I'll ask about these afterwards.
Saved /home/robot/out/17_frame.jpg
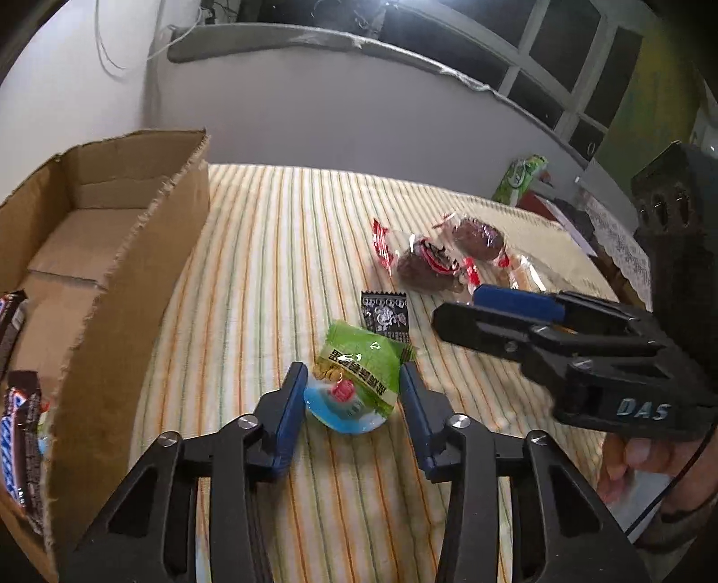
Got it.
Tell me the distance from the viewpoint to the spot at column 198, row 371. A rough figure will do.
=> Roughly 4 inches.
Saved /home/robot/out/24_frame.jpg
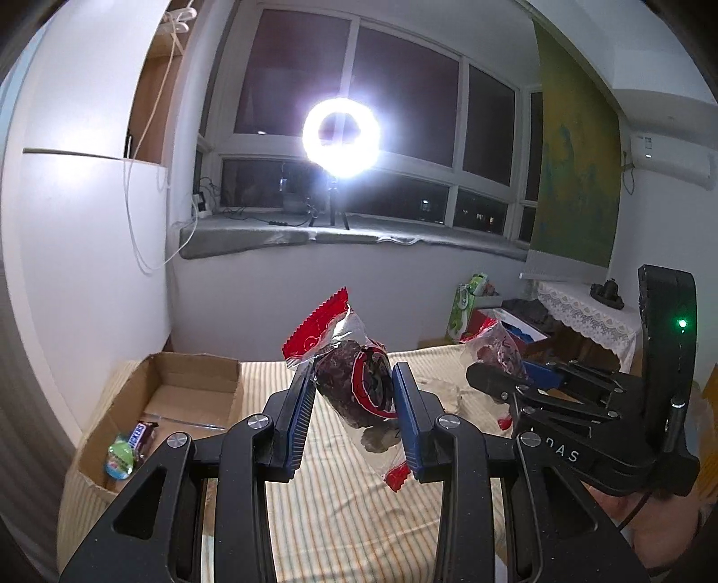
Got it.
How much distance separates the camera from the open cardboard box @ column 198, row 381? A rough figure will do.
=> Roughly 15 inches.
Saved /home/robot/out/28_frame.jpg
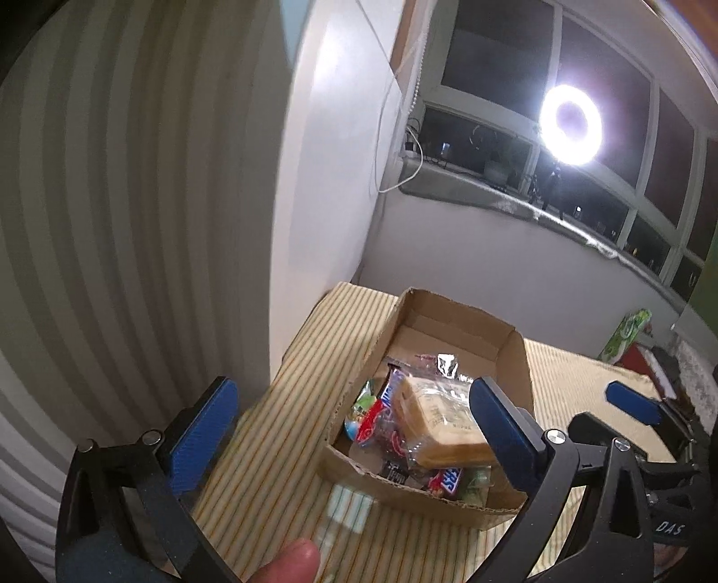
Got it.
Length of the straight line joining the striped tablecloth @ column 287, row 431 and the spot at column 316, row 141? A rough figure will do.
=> Roughly 10 inches.
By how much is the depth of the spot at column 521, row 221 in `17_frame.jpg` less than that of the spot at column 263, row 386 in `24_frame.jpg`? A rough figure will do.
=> 3 inches.
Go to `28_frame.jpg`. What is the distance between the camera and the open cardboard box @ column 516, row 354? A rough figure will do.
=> Roughly 12 inches.
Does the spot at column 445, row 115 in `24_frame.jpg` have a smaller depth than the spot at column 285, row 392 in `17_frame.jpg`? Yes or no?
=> No.
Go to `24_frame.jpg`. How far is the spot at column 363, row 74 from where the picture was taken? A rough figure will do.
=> Roughly 52 inches.
